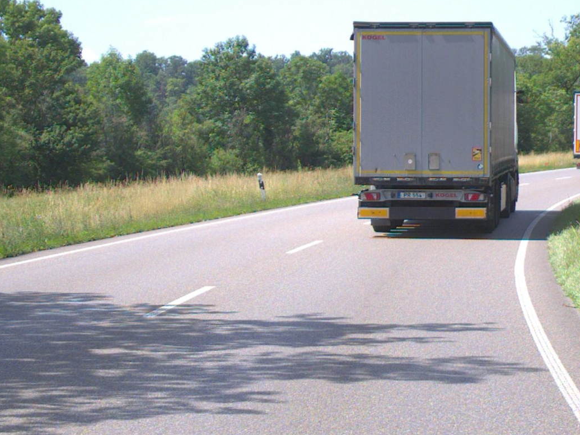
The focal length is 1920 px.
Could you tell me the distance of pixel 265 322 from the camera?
17.8m

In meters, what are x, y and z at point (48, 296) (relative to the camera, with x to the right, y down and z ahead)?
(-2.60, 0.85, 20.87)

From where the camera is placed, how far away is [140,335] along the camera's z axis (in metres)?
16.5

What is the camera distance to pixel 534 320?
18.1m

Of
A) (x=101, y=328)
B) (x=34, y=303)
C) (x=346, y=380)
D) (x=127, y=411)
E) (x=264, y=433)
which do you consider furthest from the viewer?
(x=34, y=303)

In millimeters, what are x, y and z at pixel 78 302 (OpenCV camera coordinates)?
(-2211, 884, 20176)

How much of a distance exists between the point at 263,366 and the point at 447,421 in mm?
2927

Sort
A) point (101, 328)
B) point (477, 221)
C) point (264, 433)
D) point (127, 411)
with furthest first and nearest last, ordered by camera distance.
1. point (477, 221)
2. point (101, 328)
3. point (127, 411)
4. point (264, 433)

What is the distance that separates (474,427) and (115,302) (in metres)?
9.58

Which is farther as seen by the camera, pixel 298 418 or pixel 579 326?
pixel 579 326

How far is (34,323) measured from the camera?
58.0ft

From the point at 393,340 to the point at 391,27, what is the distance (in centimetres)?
1866

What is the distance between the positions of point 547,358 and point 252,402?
3470 millimetres

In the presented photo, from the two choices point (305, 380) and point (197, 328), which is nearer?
point (305, 380)

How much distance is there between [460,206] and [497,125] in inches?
72.7

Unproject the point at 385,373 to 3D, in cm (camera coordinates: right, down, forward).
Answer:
(68, 110, 1368)

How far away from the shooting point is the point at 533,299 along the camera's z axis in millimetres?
20605

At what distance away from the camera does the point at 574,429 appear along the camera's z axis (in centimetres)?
1093

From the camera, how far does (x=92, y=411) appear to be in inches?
456

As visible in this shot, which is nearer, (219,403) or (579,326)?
(219,403)

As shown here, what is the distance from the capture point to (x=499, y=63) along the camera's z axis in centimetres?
3385

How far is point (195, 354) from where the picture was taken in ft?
48.8

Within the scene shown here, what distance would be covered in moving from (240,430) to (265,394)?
1656 millimetres
